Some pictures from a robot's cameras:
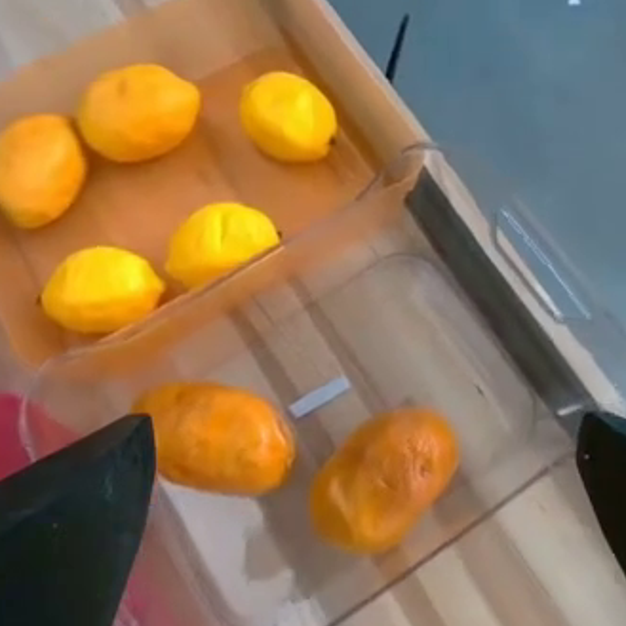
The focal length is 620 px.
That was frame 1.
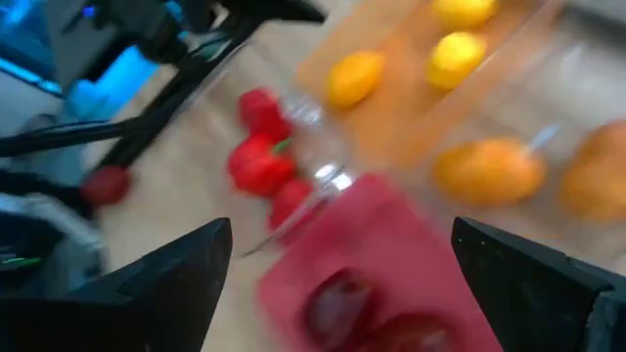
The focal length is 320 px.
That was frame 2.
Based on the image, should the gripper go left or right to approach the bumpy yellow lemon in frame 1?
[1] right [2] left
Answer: 2
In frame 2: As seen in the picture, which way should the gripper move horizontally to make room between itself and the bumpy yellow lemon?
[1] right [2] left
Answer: 2
